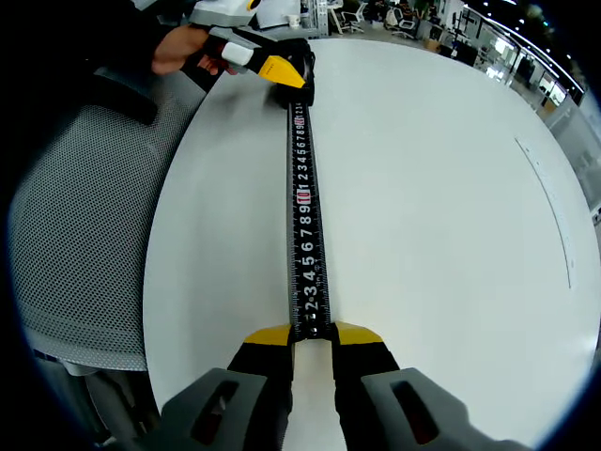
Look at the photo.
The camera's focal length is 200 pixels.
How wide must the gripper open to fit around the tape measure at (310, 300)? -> 2.2 centimeters
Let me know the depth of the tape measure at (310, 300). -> 11.8 centimeters
